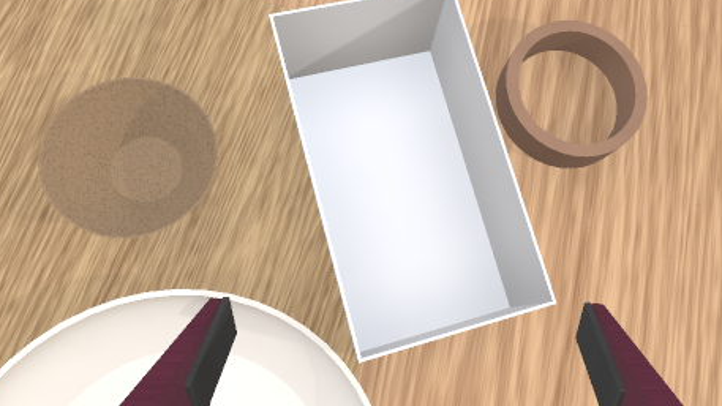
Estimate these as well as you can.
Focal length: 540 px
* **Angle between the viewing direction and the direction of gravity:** 14 deg
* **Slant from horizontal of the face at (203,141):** 47 deg
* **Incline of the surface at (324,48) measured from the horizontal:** 90 deg
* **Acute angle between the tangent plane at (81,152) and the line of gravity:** 45 deg
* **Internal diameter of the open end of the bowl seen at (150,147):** 3.5 inches
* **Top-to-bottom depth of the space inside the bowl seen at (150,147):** 1.0 inches
